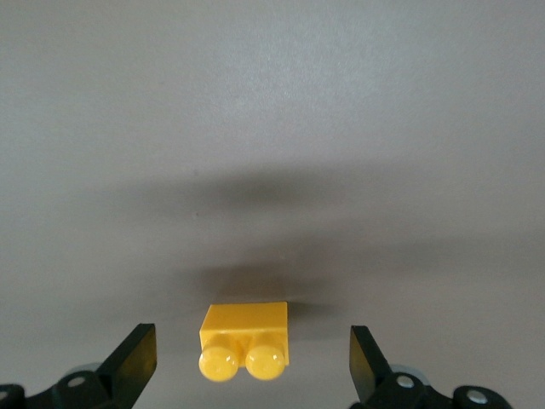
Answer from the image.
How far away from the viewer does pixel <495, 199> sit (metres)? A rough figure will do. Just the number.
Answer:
0.25
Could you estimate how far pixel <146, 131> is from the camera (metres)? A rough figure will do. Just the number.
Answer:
0.24
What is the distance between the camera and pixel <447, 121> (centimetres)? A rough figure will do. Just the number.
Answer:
23
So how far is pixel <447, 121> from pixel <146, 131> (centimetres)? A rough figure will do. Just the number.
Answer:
22
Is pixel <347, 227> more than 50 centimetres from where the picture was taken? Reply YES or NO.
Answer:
NO
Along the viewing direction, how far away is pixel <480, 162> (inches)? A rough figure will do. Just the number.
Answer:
9
